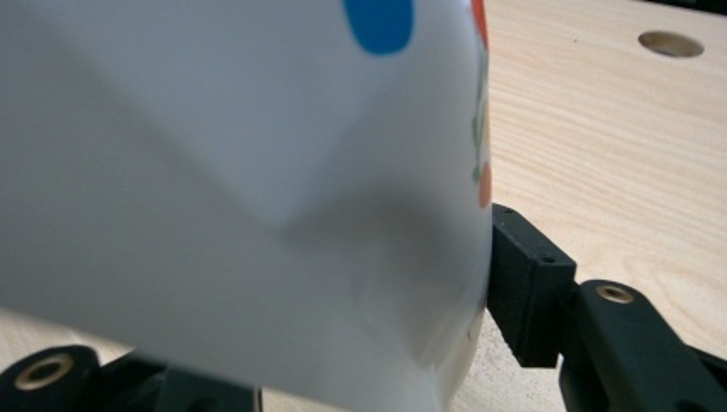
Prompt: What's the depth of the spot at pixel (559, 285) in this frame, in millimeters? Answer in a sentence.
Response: The spot at pixel (559, 285) lies at roughly 73 millimeters from the camera.

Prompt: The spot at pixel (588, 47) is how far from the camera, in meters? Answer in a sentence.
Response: The estimated depth of the spot at pixel (588, 47) from the camera is 0.324 meters.

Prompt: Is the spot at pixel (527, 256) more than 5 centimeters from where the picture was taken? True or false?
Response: True

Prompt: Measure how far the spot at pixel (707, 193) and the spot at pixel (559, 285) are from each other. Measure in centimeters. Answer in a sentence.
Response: Measured in 3D, the distance from the spot at pixel (707, 193) to the spot at pixel (559, 285) is 21.3 centimeters.

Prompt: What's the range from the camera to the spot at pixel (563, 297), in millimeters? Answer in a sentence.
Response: Looking through the camera, the spot at pixel (563, 297) is about 74 millimeters away.

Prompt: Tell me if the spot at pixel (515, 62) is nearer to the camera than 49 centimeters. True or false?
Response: True

